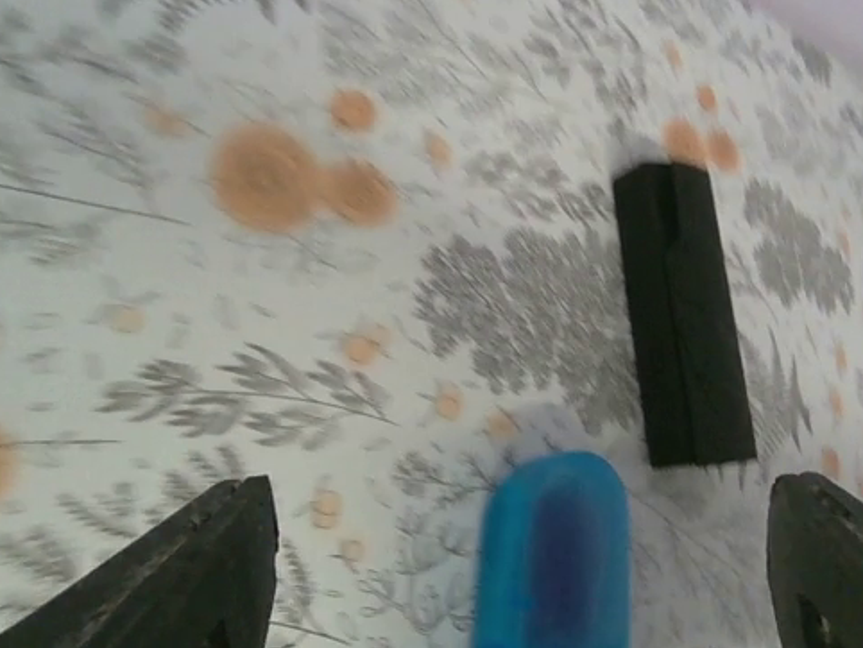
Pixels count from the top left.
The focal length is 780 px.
Vertical direction in the photo, the matte black block at pixel <690, 373> to the blue case at pixel <552, 575>: down.
Moving the blue case at pixel <552, 575> over to the matte black block at pixel <690, 373> requires a horizontal shift in the frame to the right.
